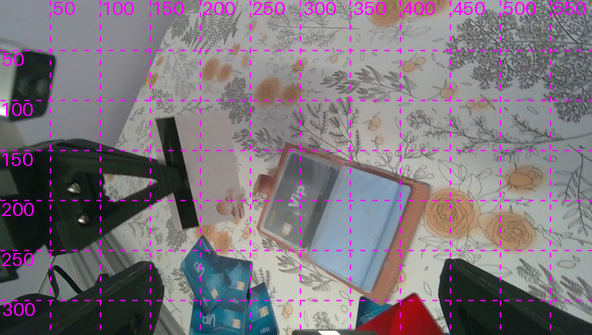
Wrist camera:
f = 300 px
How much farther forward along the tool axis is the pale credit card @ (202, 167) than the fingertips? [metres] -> 0.12m
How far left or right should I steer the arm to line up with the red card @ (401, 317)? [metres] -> Right 0.08m
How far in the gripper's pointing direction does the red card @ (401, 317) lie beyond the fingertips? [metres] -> 0.09m
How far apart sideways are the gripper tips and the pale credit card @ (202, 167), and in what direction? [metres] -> Left 0.07m
